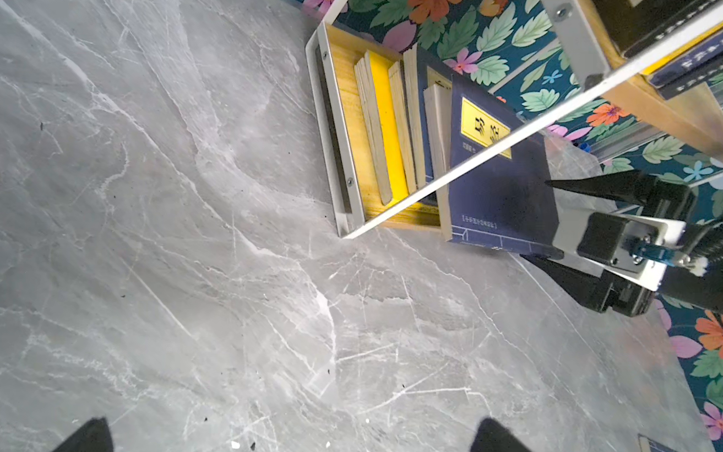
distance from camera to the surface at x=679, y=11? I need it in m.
About 0.19 m
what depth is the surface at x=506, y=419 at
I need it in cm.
About 39 cm
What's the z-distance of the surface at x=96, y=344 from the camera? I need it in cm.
About 18 cm
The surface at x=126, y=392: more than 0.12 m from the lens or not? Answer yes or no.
Yes
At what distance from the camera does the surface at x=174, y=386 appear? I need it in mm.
About 204 mm
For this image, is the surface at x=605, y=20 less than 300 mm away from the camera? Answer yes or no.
Yes
